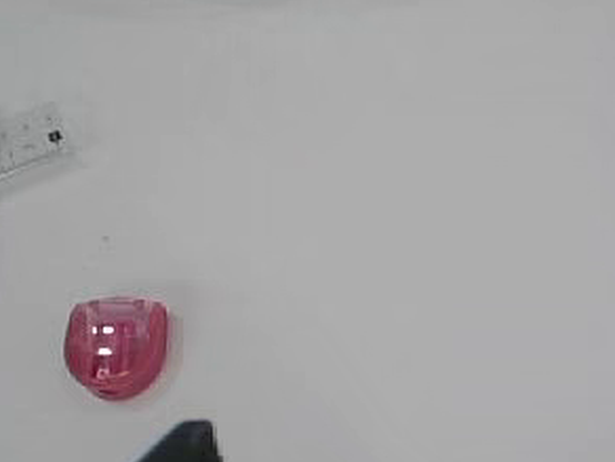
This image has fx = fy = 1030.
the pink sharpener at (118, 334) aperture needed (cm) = 4
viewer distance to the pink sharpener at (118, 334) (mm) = 414
